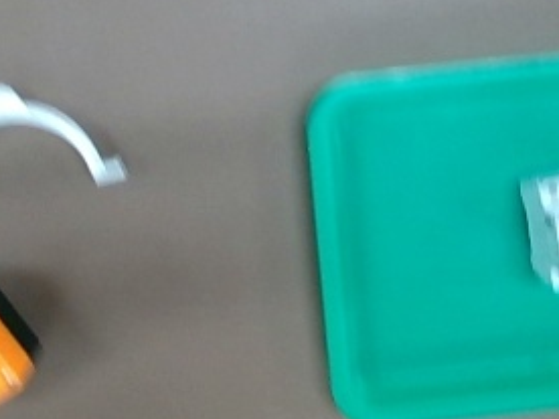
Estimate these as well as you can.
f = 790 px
1. Roughly how far is the surface at (43,92) from the surface at (165,41) in the actual scene? Write numbers in words.
nine centimetres
2. Distance of the green tray at (408,363) relative to the surface at (252,215)? Write numbers in words. Not visible? Then just say "can't see it".
seventeen centimetres
